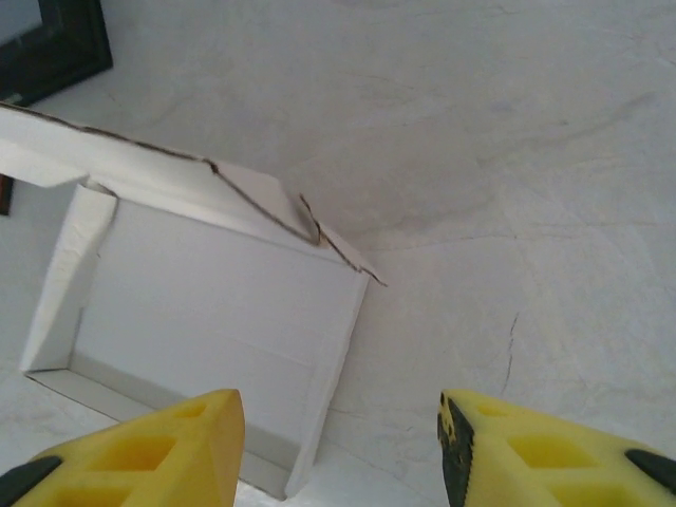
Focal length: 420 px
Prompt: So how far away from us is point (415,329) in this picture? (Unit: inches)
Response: Depth: 9.4 inches.

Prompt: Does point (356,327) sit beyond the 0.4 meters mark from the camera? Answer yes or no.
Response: No

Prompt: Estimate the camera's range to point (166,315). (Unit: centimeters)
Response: About 27.9 centimeters.

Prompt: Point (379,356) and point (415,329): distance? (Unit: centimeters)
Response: 2.6 centimeters or so.

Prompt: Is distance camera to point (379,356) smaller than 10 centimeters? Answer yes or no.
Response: No

